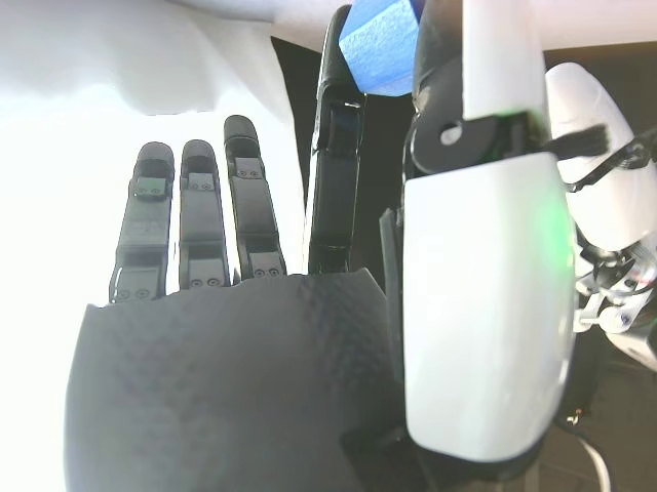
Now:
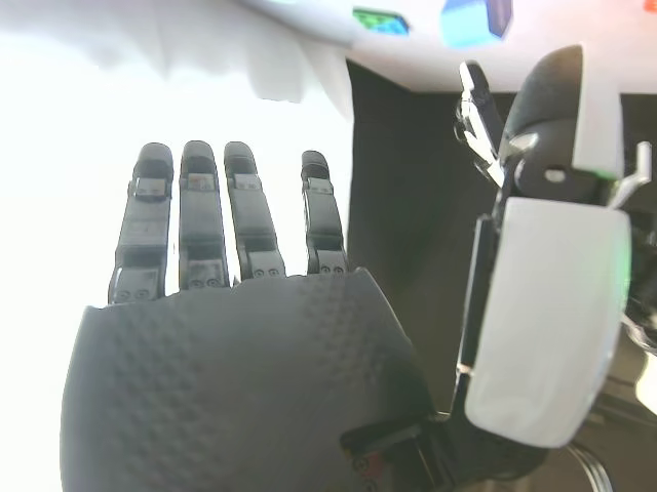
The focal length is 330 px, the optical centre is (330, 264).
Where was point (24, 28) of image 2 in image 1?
out of view
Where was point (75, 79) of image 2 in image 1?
out of view
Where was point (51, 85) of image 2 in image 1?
out of view
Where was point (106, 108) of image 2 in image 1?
out of view
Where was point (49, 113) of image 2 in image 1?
out of view
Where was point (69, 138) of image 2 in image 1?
out of view
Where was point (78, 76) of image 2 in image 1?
out of view
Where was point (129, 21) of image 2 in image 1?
out of view
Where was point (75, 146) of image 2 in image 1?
out of view
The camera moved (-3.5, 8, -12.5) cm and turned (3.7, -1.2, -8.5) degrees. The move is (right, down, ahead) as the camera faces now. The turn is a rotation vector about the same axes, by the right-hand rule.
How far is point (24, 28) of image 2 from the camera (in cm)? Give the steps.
Match in image 1: out of view, so can't triangulate
Depth by eye ~ 26.0 cm
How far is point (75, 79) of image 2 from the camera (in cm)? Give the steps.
Match in image 1: out of view, so can't triangulate
Depth by eye ~ 29.9 cm
